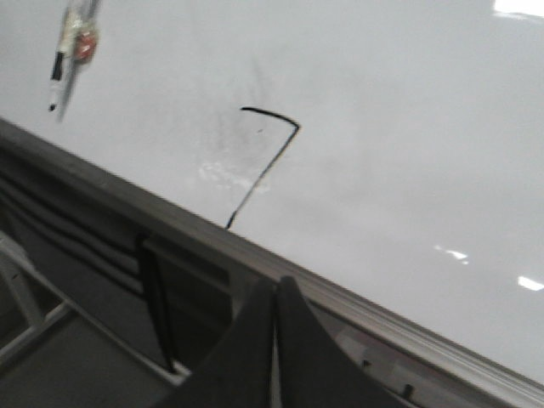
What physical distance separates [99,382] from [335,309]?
1.119m

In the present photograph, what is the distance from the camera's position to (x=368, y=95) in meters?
0.284

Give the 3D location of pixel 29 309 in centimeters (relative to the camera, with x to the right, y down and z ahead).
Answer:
(-70.8, 33.0, 120.8)

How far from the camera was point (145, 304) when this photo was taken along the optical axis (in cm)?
57.4

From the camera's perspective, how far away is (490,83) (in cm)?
25.1

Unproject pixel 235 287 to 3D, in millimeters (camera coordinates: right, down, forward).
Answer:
(-39, 92, 413)

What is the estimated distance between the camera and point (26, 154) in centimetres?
45.7

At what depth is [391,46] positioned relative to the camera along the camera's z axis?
28.0 centimetres

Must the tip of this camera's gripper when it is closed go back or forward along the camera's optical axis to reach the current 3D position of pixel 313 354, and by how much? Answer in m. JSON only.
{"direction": "back", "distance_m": 0.040}

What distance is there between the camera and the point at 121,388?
1139 millimetres

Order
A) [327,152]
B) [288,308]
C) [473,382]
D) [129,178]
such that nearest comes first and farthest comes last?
1. [288,308]
2. [473,382]
3. [327,152]
4. [129,178]

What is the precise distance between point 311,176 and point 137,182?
169 mm

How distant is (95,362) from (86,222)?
839 mm

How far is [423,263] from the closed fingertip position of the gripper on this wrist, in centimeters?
16.9

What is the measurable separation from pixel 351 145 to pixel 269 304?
0.673ft

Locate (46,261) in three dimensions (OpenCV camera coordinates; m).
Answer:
(-0.402, 0.116, 0.736)

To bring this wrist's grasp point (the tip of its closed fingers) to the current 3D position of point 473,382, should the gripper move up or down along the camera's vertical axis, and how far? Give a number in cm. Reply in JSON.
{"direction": "down", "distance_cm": 7.3}

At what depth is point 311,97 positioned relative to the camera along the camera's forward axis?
0.304 meters

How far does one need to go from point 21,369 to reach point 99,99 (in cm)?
113.9

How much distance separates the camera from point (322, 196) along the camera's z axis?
293 millimetres

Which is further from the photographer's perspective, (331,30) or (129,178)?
(129,178)

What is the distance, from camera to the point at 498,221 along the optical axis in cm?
24.3

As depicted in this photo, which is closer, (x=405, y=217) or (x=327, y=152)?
(x=405, y=217)

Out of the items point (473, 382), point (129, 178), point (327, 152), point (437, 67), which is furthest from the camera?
point (129, 178)

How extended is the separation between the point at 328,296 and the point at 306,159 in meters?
0.097

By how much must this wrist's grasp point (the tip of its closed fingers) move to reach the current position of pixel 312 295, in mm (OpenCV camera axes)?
(25, 37, 169)
